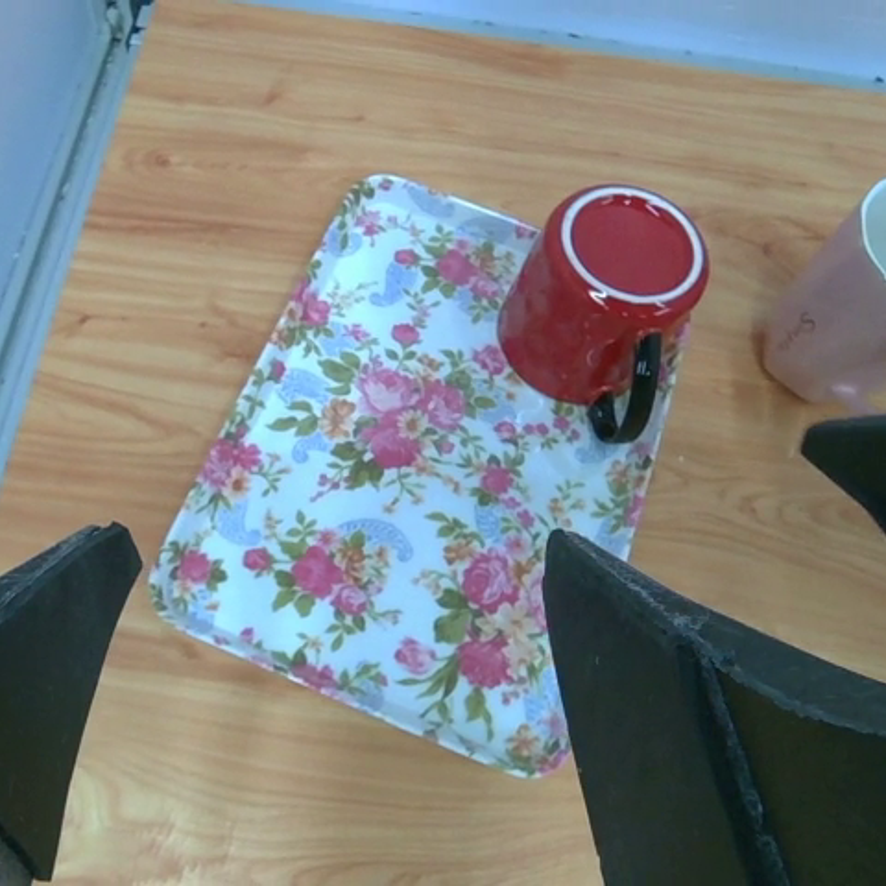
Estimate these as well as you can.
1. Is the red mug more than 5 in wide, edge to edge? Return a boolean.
False
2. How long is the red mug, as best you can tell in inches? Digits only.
4.5
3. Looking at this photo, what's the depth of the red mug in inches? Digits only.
14.7
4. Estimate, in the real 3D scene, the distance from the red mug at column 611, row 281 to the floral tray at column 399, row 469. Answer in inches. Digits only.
5.5
